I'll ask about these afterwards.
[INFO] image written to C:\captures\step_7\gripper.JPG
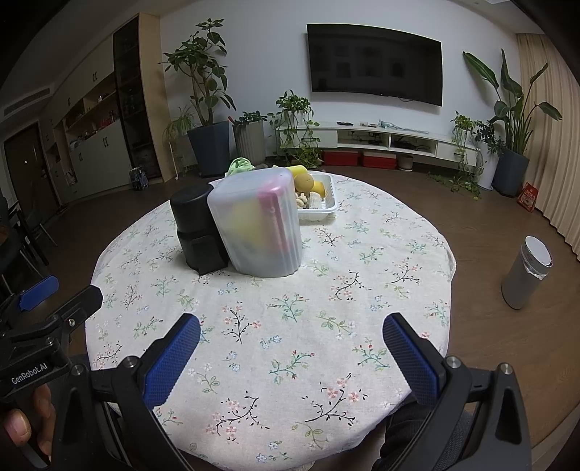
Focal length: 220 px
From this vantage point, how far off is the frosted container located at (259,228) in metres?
roughly 0.261 m

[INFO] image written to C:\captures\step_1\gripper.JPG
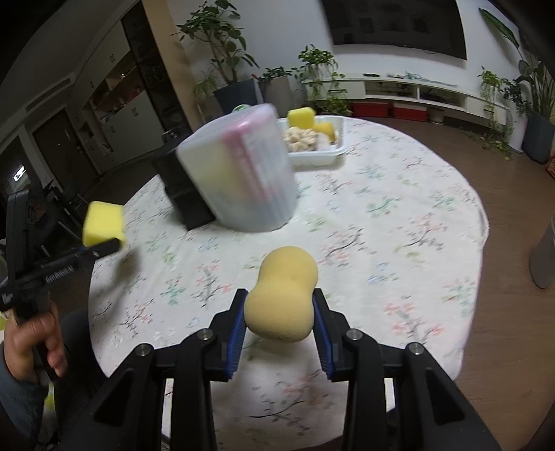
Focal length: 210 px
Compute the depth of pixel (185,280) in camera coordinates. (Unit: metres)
roughly 0.225 m

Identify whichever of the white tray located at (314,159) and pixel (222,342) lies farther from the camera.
the white tray located at (314,159)

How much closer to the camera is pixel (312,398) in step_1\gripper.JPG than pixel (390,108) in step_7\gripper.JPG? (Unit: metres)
1.577 m

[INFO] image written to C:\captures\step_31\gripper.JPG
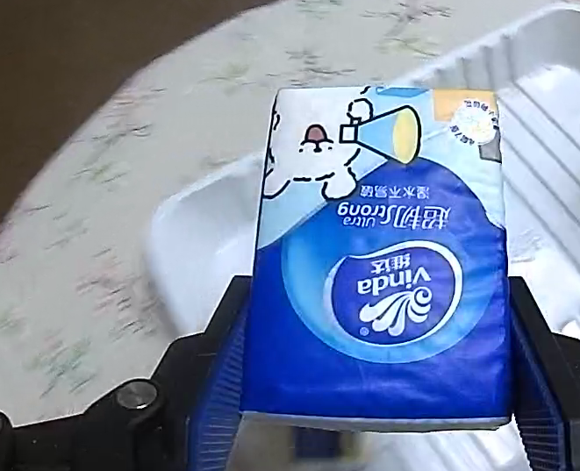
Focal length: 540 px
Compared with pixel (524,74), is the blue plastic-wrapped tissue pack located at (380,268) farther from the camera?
no

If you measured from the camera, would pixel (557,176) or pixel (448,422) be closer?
pixel (448,422)

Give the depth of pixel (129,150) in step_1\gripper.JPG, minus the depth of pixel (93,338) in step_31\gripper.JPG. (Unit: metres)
2.463 m

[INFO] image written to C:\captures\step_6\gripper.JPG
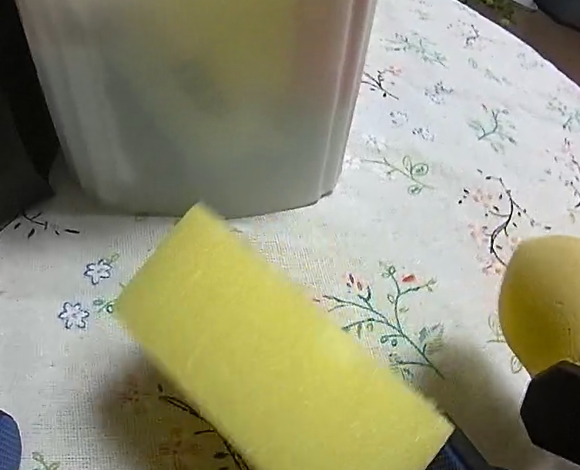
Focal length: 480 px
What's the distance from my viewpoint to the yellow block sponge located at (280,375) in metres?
roughly 0.068 m

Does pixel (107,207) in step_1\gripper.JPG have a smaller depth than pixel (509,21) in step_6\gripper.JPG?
yes

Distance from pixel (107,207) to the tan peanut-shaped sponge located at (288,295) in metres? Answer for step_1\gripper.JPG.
roughly 0.266 m

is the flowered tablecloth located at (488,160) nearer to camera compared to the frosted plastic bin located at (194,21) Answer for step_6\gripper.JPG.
no

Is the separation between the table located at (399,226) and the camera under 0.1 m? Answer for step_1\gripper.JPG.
no

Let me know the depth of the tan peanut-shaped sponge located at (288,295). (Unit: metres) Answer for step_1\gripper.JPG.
roughly 0.100 m

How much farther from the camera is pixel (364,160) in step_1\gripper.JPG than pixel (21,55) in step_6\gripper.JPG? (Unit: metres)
0.184 m

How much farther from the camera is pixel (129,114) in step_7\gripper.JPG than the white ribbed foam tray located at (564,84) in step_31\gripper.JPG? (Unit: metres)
1.438 m

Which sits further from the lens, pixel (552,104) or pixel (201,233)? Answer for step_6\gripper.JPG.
pixel (552,104)

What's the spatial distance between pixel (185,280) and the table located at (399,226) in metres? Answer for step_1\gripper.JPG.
roughly 0.245 m

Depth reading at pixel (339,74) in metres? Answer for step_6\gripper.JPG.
roughly 0.134 m

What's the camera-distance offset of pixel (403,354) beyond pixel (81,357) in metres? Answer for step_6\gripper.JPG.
roughly 0.022 m

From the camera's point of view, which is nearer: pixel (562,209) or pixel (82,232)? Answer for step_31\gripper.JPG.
pixel (562,209)

